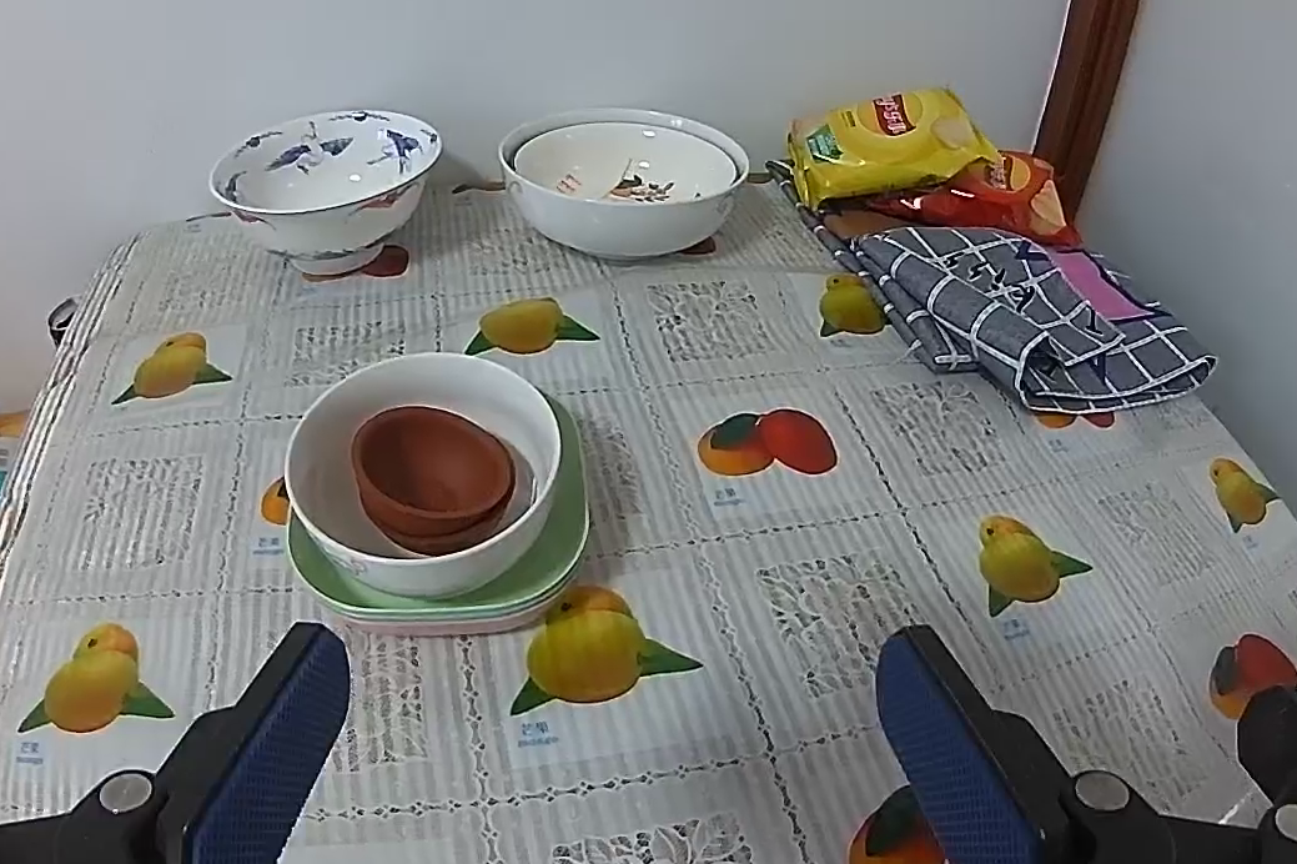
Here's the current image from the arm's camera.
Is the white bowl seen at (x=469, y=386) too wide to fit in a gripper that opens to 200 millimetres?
No.

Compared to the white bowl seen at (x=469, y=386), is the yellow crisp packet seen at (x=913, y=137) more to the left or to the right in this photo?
Right.

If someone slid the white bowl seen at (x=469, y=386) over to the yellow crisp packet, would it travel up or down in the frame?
Up.

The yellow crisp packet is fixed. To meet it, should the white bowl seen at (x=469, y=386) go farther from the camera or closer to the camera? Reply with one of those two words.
Farther.

